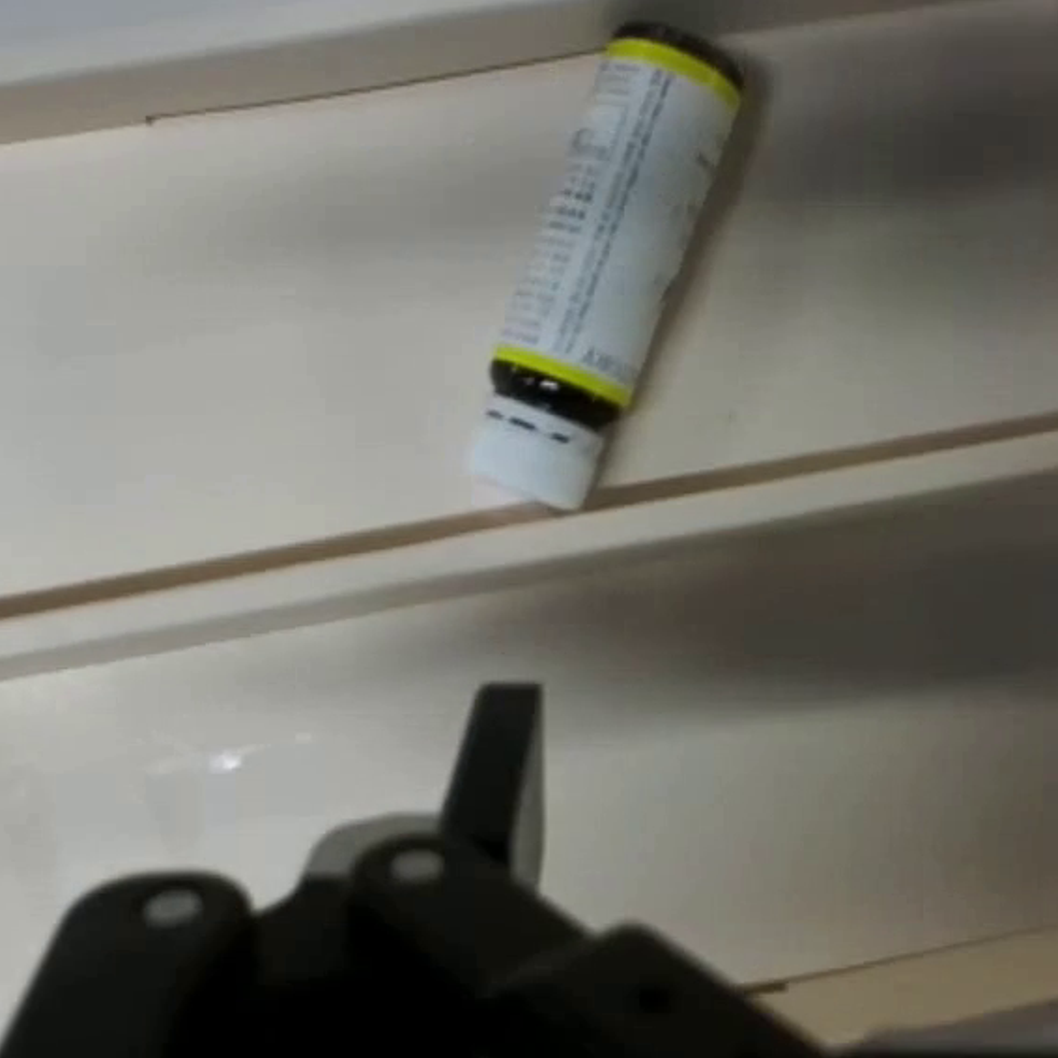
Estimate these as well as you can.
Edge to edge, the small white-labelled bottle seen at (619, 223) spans 2.6 cm.
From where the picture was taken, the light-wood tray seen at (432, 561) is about 22.8 cm away.
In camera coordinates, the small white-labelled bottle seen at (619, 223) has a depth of 23.4 cm.
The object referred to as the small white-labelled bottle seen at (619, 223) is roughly 8.5 cm long.
